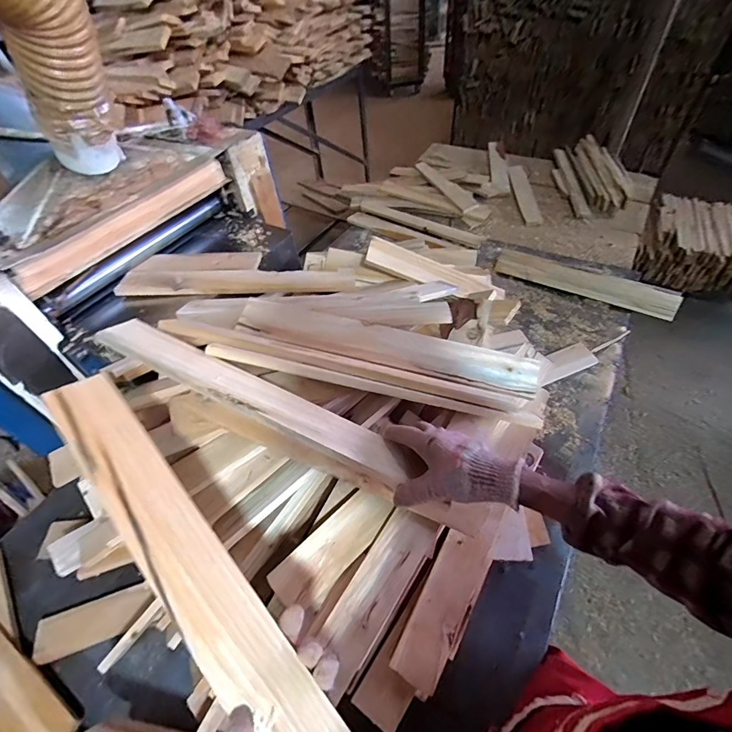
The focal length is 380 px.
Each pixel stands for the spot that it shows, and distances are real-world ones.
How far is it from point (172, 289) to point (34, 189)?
29.5cm

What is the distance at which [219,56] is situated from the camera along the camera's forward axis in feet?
4.446

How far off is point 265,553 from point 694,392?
1.811m

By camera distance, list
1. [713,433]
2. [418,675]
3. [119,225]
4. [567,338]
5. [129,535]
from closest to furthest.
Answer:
[129,535] < [418,675] < [119,225] < [567,338] < [713,433]

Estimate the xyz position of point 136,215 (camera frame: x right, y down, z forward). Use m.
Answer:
(-0.502, -0.328, 0.835)

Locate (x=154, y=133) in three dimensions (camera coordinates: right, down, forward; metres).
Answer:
(-0.542, -0.597, 0.978)

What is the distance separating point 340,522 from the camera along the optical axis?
56.9 centimetres

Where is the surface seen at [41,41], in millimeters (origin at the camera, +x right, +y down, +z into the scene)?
(-467, -467, 551)

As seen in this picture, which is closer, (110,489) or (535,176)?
(110,489)

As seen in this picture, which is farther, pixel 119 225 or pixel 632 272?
pixel 632 272

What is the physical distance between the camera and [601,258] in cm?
122.5

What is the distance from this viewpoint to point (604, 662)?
3.511 ft

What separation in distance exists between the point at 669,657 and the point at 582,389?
33.05 inches

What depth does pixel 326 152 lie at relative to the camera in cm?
242.3

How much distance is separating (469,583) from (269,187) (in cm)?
106.1

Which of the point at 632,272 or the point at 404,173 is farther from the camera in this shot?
the point at 404,173

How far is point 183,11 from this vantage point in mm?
1221

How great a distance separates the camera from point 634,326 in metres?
1.760

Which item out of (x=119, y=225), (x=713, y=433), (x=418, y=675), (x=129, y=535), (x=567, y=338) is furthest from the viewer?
(x=713, y=433)

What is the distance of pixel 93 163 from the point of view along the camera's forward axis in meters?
0.730

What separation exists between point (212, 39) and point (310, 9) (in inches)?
21.58

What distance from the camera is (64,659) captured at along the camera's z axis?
2.133 feet

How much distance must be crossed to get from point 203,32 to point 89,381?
4.622ft
